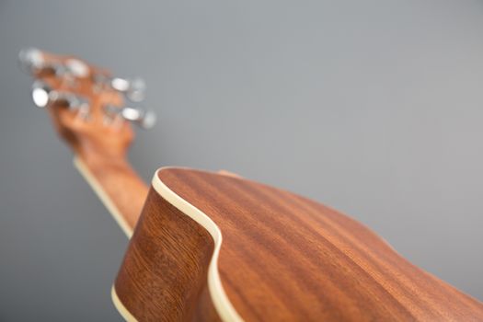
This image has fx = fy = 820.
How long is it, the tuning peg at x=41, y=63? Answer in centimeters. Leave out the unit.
4.2
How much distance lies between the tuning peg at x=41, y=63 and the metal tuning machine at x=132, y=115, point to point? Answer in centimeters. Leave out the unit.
7.2
